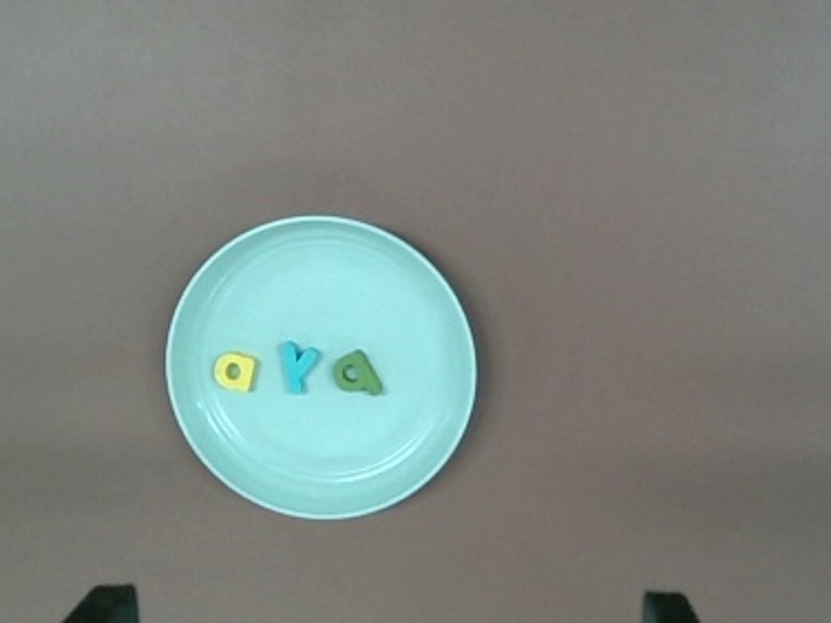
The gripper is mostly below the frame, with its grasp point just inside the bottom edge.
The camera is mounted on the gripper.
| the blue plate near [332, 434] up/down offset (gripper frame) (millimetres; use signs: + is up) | -77 |
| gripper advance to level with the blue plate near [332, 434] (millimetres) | 401 |
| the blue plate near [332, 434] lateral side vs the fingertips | left |
